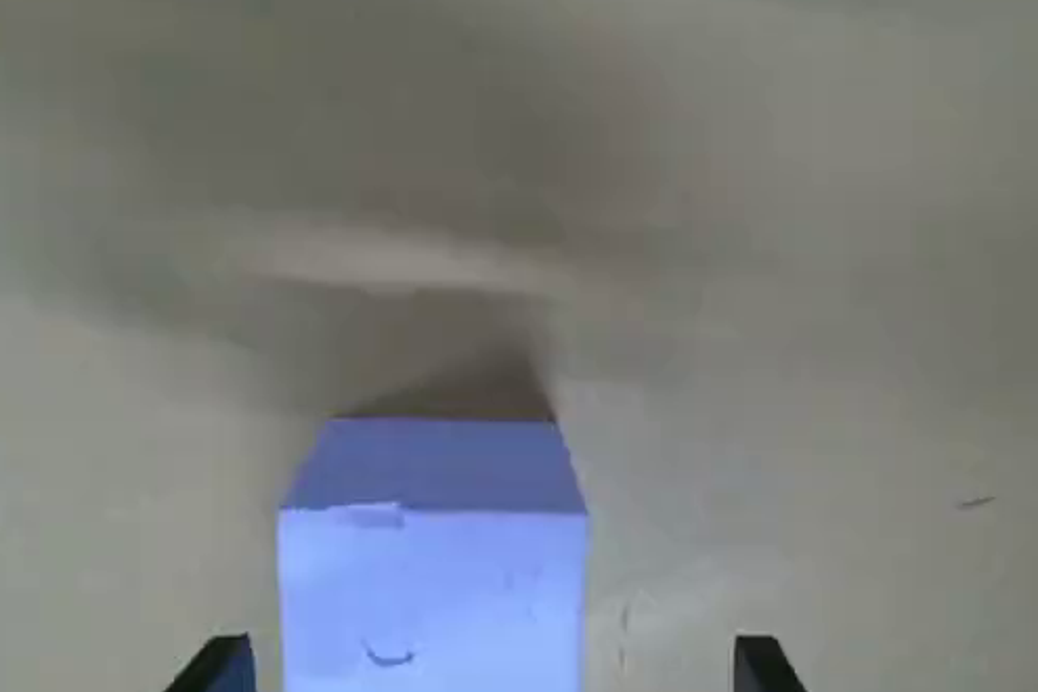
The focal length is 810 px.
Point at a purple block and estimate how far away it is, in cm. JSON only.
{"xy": [433, 537], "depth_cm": 14.4}
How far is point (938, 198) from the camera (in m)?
0.208
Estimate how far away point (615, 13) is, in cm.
19.2
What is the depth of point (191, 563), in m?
0.212
